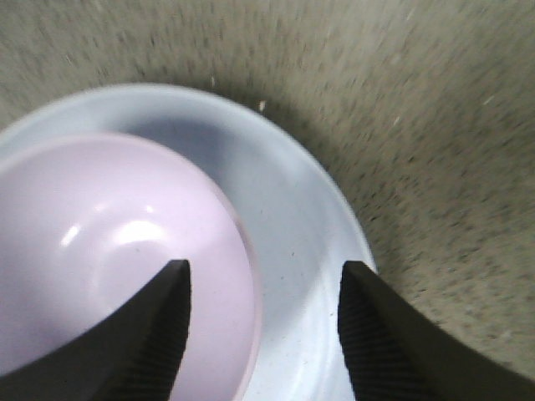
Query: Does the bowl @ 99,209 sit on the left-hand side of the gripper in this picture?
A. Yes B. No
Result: A
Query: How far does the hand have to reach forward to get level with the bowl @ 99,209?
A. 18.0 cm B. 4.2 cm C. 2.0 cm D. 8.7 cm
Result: D
